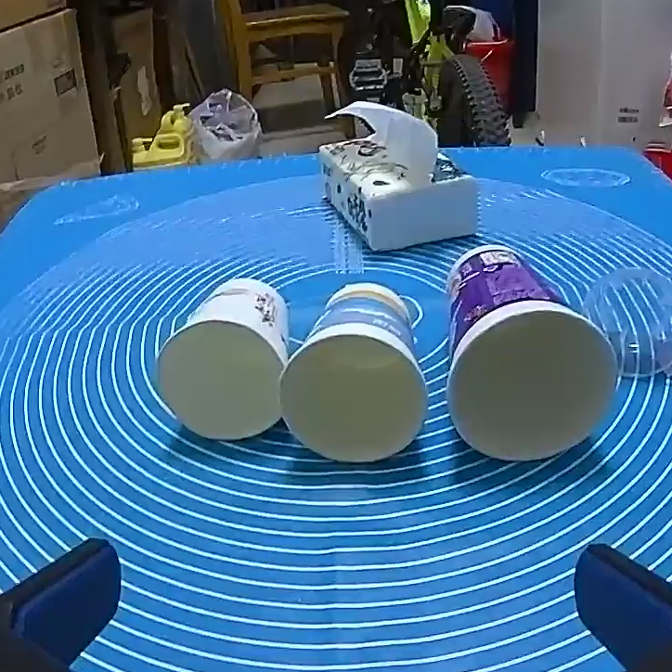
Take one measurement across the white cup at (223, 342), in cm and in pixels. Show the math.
Physical size ≈ 8.9 cm
Endpoints: (211, 438), (232, 279)
Size in pixels = sqrt((232 - 211)^2 + (438 - 279)^2) = 160 px
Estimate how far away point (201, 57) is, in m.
2.111
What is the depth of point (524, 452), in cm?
32.8
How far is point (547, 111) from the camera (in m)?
1.938
